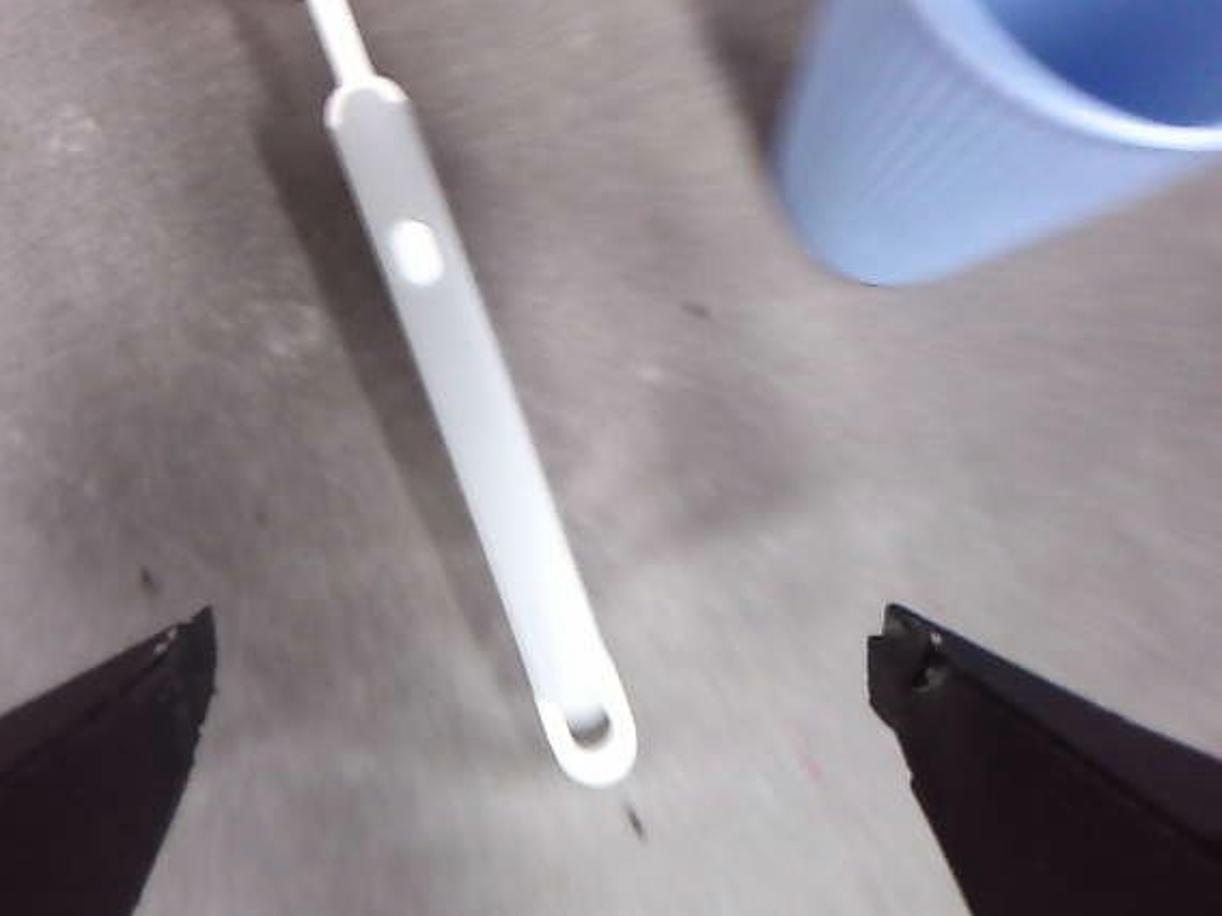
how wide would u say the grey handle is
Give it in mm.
about 18 mm
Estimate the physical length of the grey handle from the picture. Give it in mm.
about 172 mm
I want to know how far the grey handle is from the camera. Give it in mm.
about 220 mm
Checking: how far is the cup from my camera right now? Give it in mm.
about 152 mm
